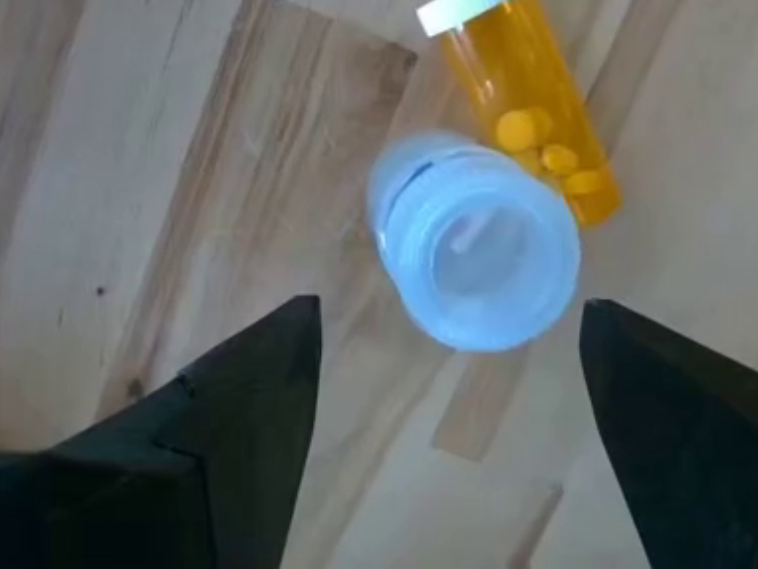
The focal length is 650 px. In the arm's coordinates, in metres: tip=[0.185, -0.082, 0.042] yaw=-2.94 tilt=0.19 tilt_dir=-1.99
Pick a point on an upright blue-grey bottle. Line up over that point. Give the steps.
Upright blue-grey bottle: pixel (475, 242)
Spot straight below the gripper: (464, 329)
Gap right in the picture ≈ 0.003 m
Gap up in the picture ≈ 0.015 m
Picture right, in the arm's axes = (cos(yaw), sin(yaw)) = (cos(-2.94), sin(-2.94)) = (-0.980, -0.200)
Picture up, in the arm's axes = (-sin(yaw), cos(yaw)) = (0.200, -0.980)
Move = gap right * picture right + gap up * picture up = 0.003 * (-0.980, -0.200) + 0.015 * (0.200, -0.980) = (0.000, -0.015) m
New position = tip + move = (0.185, -0.082) + (0.000, -0.015) = (0.185, -0.097) m
Distance to move = sqrt(0.000^2 + (-0.015)^2) = 0.015 m
Already lined up (within 0.02 m)? 0.015 < 0.02, so yes
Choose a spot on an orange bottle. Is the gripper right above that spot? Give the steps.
Orange bottle: pixel (530, 92)
Spot straight below the gripper: (464, 329)
Gap right in the picture ≈ 0.023 m
Gap up in the picture ≈ 0.039 m
Picture right, in the arm's axes = (cos(yaw), sin(yaw)) = (cos(-2.94), sin(-2.94)) = (-0.980, -0.200)
Picture up, in the arm's axes = (-sin(yaw), cos(yaw)) = (0.200, -0.980)
Move = gap right * picture right + gap up * picture up = 0.023 * (-0.980, -0.200) + 0.039 * (0.200, -0.980) = (-0.015, -0.043) m
New position = tip + move = (0.185, -0.082) + (-0.015, -0.043) = (0.170, -0.125) m
Distance to move = sqrt((-0.015)^2 + (-0.043)^2) = 0.046 m
Lined up (within 0.02 m)? 0.046 >= 0.02, so no
